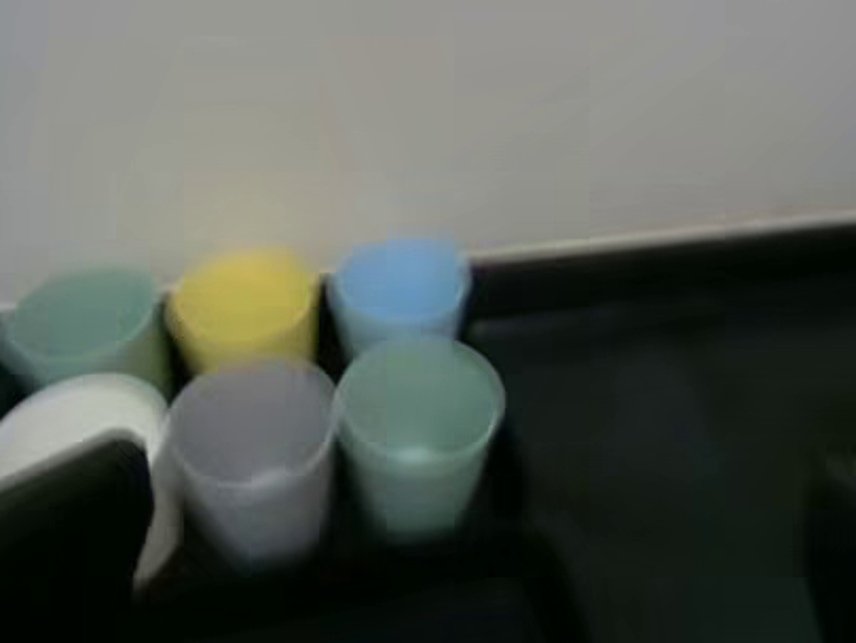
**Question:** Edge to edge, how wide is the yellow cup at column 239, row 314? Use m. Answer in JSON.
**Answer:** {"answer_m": 0.075}

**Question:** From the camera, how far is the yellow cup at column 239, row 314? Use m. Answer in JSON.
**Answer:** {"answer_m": 0.365}

